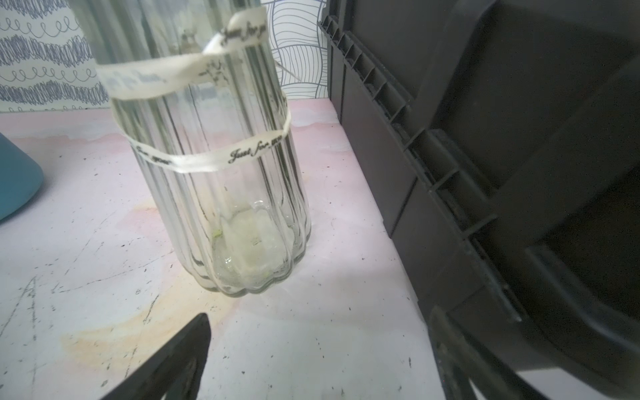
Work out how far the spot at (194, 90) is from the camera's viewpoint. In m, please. 0.08 m
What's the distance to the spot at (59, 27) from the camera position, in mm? 302 mm
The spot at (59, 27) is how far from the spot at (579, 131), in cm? 52 cm
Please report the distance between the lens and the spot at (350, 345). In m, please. 0.15 m
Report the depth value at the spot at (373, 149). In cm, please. 22 cm
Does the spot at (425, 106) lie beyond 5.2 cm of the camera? Yes
